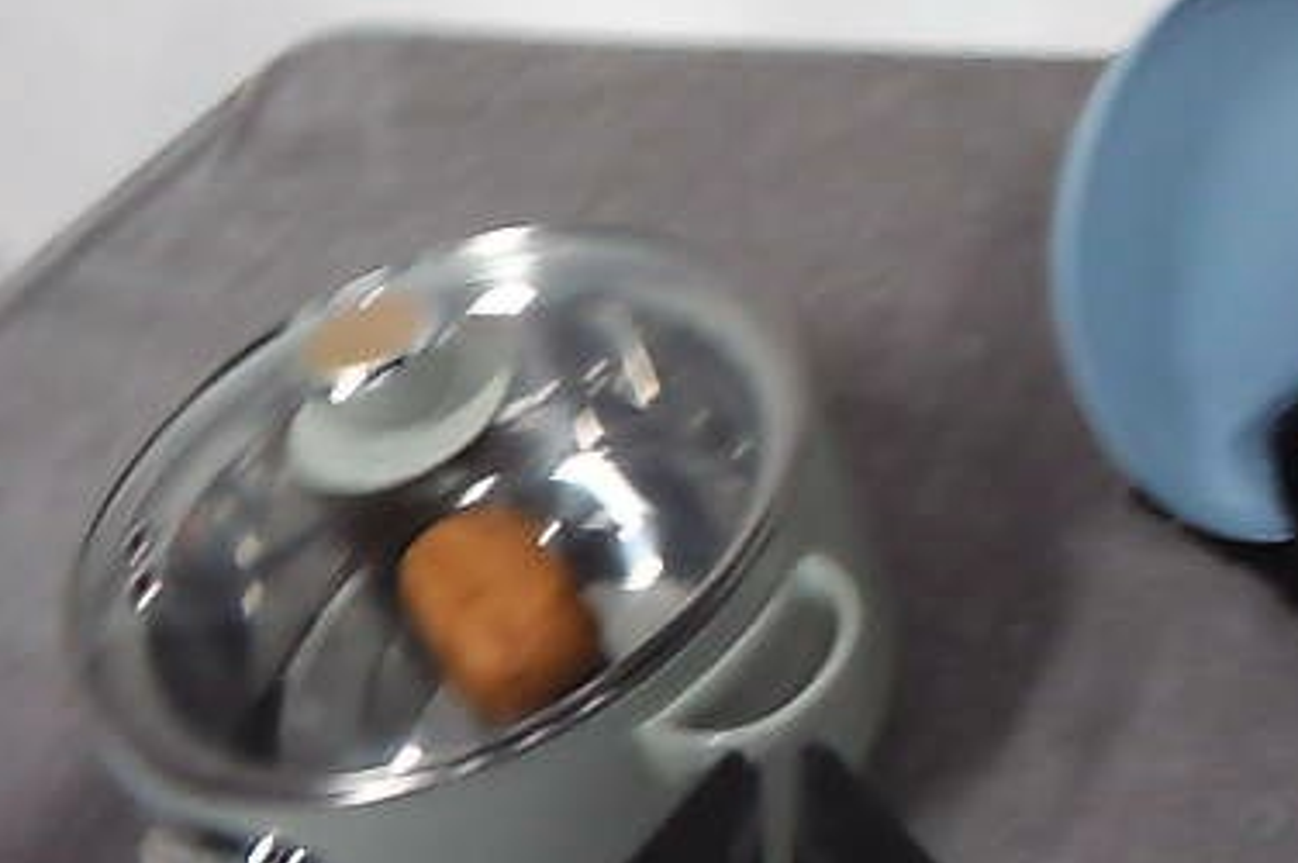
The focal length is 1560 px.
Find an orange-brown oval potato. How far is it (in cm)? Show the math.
Pixel: (491, 602)
Endpoints: (432, 649), (566, 571)
Size in the image = √((566 − 432)² + (649 − 571)²) = 155 px
True size ≈ 5.0 cm
Depth = focal length × true size / size in the image = 1560 × 5.0 / 155 = 50.3 cm
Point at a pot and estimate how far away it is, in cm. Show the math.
Pixel: (402, 844)
Endpoints: (100, 748), (848, 491)
Size in the image = √((848 − 100)² + (748 − 491)²) = 791 px
True size ≈ 23.0 cm
Depth = focal length × true size / size in the image = 1560 × 23.0 / 791 = 45.4 cm
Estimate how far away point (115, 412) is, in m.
0.822
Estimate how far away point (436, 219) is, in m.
0.884
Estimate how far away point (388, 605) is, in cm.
56.7
